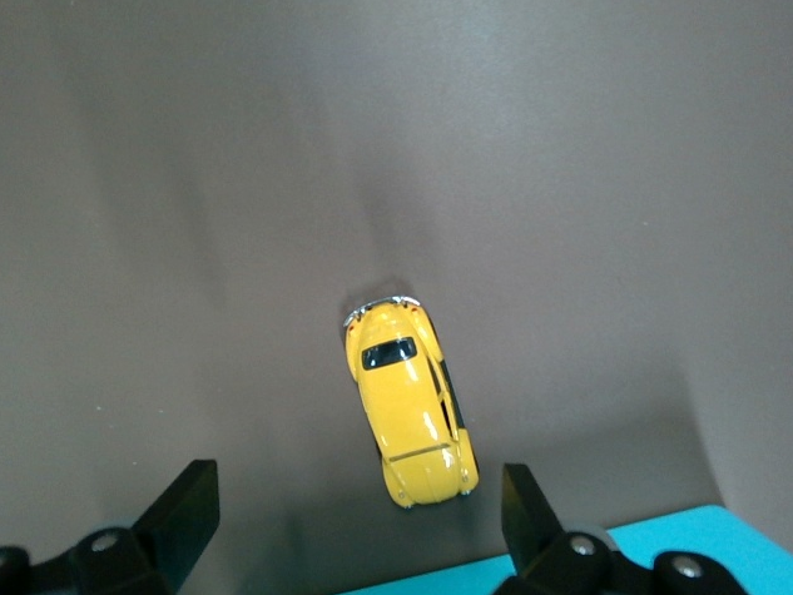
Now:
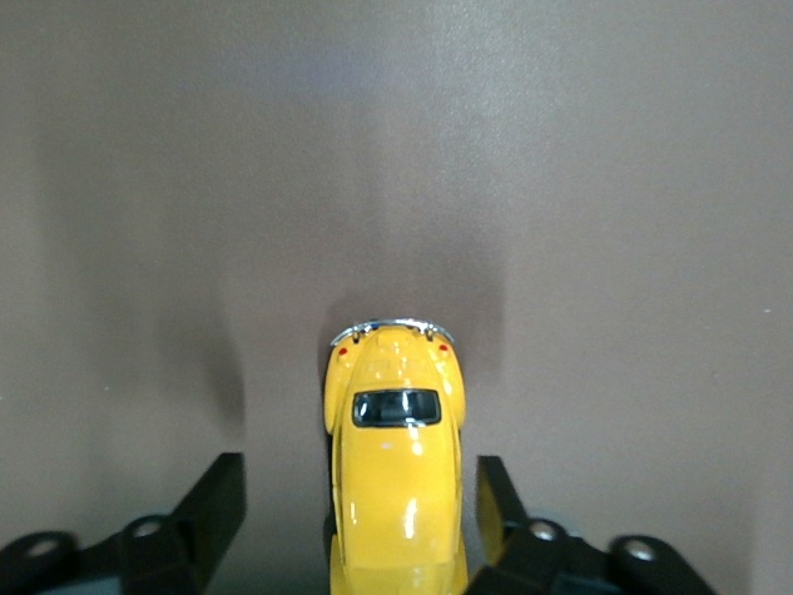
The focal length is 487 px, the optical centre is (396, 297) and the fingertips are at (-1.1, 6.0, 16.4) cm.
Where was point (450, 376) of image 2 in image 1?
[422, 326]
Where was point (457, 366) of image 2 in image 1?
[426, 318]
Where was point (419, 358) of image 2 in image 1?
[398, 320]
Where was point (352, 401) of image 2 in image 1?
[361, 357]
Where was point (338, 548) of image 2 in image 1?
[381, 453]
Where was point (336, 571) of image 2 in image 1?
[383, 468]
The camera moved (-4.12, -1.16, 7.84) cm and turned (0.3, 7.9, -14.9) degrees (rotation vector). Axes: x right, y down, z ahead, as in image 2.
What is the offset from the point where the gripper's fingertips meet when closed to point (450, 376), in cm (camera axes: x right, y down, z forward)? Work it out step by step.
Match in image 1: (422, 326)
Lens distortion: small
Corrected for the turn = (422, 326) rotated by (-0.3, -7.9, 14.9) degrees = (347, 326)
Disparity in x = 347 - 450 = -103 px
Pixels from centre = 347 - 396 = -49 px
Depth = (focal length × move right - pixels from centre × move ahead) / disparity = (487 × (-4.12) - (-49) × 7.84) / (-103) = (-2006.44 - (-384.16)) / (-103) = -1622.28 / (-103) = 15.8 cm
Right of the camera = (x - centre x) × depth / focal length = (450 - 396) × 15.8 / 487 = 1.8 cm
Down from the camera = (y - centre y) × depth / focal length = (376 - 297) × 15.8 / 487 = 2.6 cm
From the fingertips = (right, down, depth) - fingertips = (1.8, 2.6, 15.8) - (-1.1, 6.0, 16.4) = (2.9, -3.4, -0.6) cm
Would the fingertips close on that exact spot? no
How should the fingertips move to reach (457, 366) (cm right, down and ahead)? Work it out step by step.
Match in image 1: (426, 318)
Lens distortion: small
Corrected for the turn = (426, 318) rotated by (-0.3, -7.9, 14.9) degrees = (353, 319)
Disparity in x = 353 - 457 = -104 px
Pixels from centre = 353 - 396 = -43 px
Depth = (focal length × move right - pixels from centre × move ahead) / disparity = (487 × (-4.12) - (-43) × 7.84) / (-104) = (-2006.44 - (-337.12)) / (-104) = -1669.32 / (-104) = 16.1 cm
Right of the camera = (x - centre x) × depth / focal length = (457 - 396) × 16.1 / 487 = 2.0 cm
Down from the camera = (y - centre y) × depth / focal length = (366 - 297) × 16.1 / 487 = 2.3 cm
From the fingertips = (right, down, depth) - fingertips = (2.0, 2.3, 16.1) - (-1.1, 6.0, 16.4) = (3.1, -3.7, -0.3) cm
Would the fingertips close on that exact spot? no
